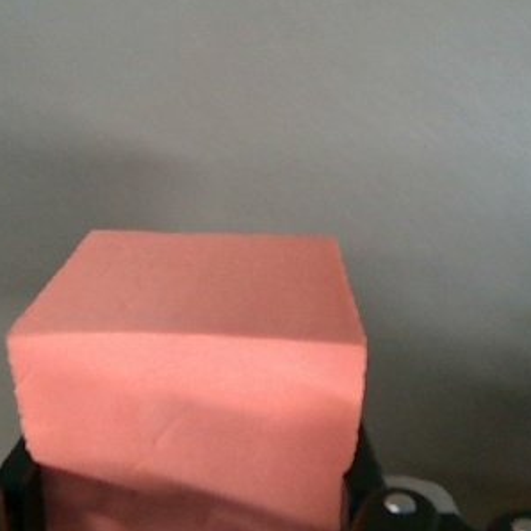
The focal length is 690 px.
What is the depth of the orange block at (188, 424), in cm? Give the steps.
True size ≈ 5.9 cm
Opposite edges: (21, 420), (356, 429)
Size in pixels = √((356 - 21)² + (429 - 420)²) = 335 px
Depth = focal length × true size / size in pixels = 690 × 5.9 / 335 = 12.2 cm
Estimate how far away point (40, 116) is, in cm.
25.3
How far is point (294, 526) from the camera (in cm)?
12.7
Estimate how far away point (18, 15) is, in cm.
24.5
